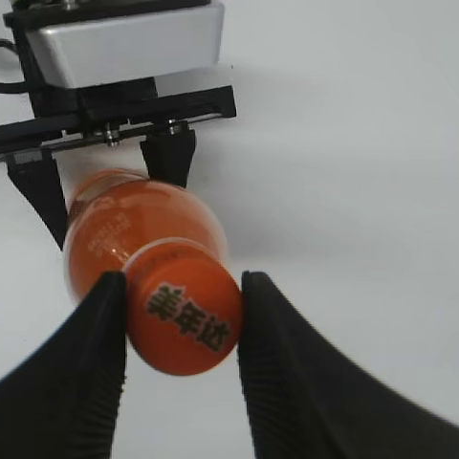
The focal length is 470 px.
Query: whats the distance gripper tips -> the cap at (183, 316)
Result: Around 1.5 centimeters to the cap at (183, 316).
